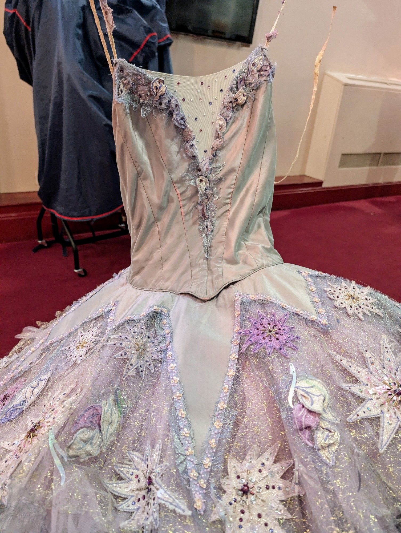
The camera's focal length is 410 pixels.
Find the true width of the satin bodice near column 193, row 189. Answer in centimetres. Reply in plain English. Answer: To fit around the satin bodice near column 193, row 189, the fingers should spread 26.0 centimetres.
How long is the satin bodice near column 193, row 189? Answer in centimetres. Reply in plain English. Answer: Measured along its longest side, the satin bodice near column 193, row 189 is about 37.7 centimetres.
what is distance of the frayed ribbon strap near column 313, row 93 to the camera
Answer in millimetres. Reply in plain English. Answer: From the lens, the frayed ribbon strap near column 313, row 93 is about 793 millimetres away.
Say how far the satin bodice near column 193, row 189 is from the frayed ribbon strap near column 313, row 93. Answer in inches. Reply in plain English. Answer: The distance separating the satin bodice near column 193, row 189 and the frayed ribbon strap near column 313, row 93 is roughly 12.2 inches.
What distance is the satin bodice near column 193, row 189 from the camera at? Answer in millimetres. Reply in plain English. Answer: The satin bodice near column 193, row 189 sits 718 millimetres from the camera.
